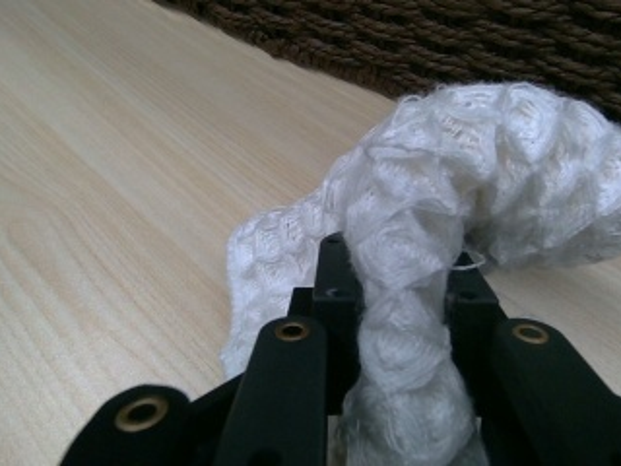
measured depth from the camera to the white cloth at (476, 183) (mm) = 78
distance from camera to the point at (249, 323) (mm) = 109
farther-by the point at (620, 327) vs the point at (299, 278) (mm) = 26
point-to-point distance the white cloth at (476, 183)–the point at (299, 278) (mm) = 50
